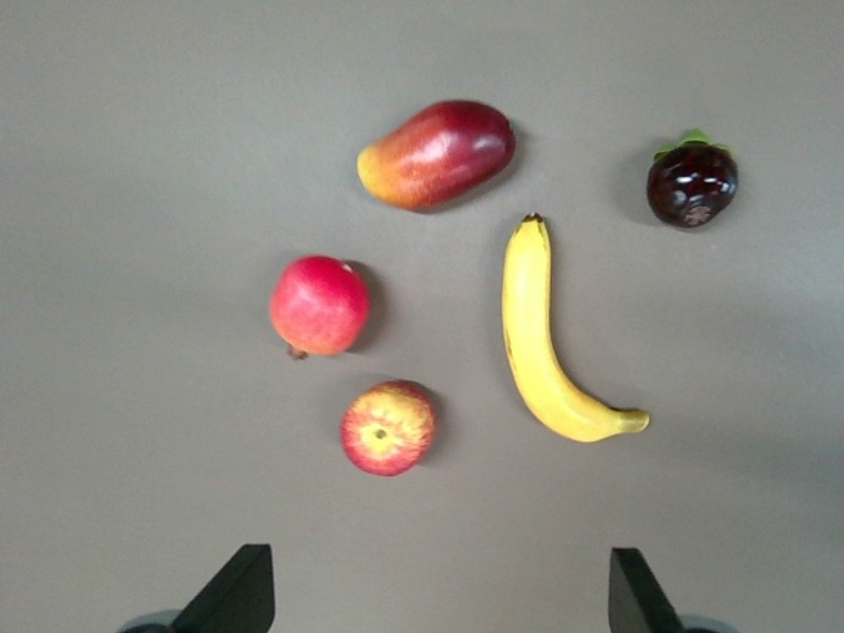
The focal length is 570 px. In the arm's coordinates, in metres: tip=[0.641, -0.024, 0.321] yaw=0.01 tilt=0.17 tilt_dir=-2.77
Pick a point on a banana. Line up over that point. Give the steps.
Banana: pixel (558, 405)
Where the gripper would land: (523, 384)
Offset right in the image: about 0.027 m
Offset up in the image: about -0.016 m
Image right, in the arm's axes = (cos(yaw), sin(yaw)) = (cos(0.01), sin(0.01)) = (1.000, 0.010)
Image up, in the arm's axes = (-sin(yaw), cos(yaw)) = (-0.010, 1.000)
Move = offset right * image right + offset up * image up = 0.027 * (1.000, 0.010) + (-0.016) * (-0.010, 1.000) = (0.027, -0.016) m
Goal = tip + move = (0.641, -0.024) + (0.027, -0.016) = (0.668, -0.040) m
Length of the move = sqrt(0.027^2 + (-0.016)^2) = 0.031 m
Lined up before moving (within 0.02 m)? 0.031 >= 0.02, so no
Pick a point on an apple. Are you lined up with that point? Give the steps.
Apple: pixel (388, 427)
Where the gripper would land: (523, 384)
Offset right in the image: about -0.102 m
Offset up in the image: about -0.029 m
Image right, in the arm's axes = (cos(yaw), sin(yaw)) = (cos(0.01), sin(0.01)) = (1.000, 0.010)
Image up, in the arm's axes = (-sin(yaw), cos(yaw)) = (-0.010, 1.000)
Move = offset right * image right + offset up * image up = -0.102 * (1.000, 0.010) + (-0.029) * (-0.010, 1.000) = (-0.102, -0.030) m
Goal = tip + move = (0.641, -0.024) + (-0.102, -0.030) = (0.539, -0.054) m
Length of the move = sqrt((-0.102)^2 + (-0.030)^2) = 0.106 m
Lined up (within 0.02 m)? 0.106 >= 0.02, so no
